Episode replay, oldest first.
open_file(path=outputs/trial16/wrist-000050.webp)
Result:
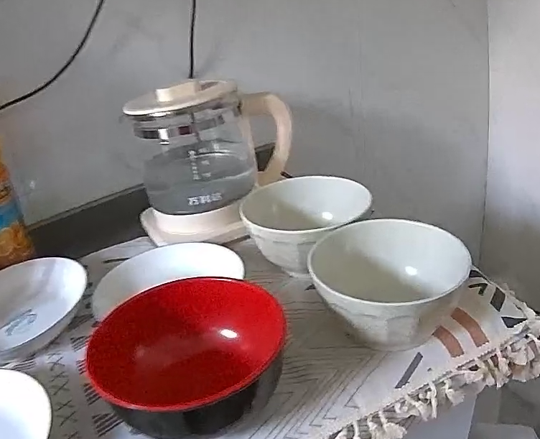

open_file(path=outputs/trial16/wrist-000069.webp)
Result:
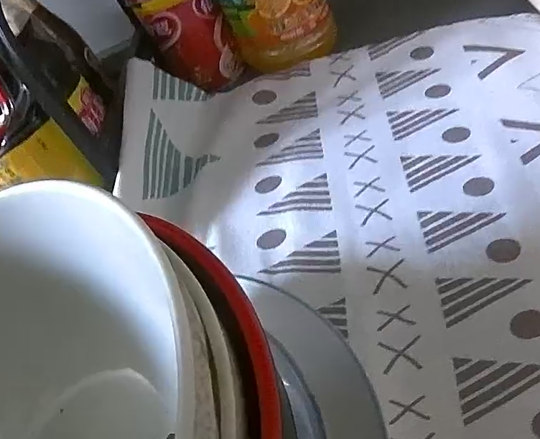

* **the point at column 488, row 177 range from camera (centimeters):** 28.9
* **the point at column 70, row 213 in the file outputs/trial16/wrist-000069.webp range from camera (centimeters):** 13.8
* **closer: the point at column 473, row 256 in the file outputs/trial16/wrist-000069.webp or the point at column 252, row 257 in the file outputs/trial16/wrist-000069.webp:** point at column 473, row 256 in the file outputs/trial16/wrist-000069.webp
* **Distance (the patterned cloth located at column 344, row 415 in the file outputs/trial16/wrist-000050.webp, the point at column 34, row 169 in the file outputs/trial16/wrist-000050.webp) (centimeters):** 58.2
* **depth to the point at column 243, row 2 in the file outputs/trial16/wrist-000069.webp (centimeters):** 38.6
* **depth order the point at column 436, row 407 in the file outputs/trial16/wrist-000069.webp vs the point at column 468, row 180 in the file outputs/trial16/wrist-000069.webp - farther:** point at column 468, row 180 in the file outputs/trial16/wrist-000069.webp
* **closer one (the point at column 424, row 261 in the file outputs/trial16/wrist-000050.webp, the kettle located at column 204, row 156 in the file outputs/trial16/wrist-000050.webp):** point at column 424, row 261 in the file outputs/trial16/wrist-000050.webp
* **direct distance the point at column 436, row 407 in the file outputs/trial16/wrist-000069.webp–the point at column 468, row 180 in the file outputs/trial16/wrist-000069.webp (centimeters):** 13.6
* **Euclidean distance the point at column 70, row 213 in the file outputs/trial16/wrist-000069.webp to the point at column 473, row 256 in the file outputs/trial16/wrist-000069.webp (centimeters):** 19.9
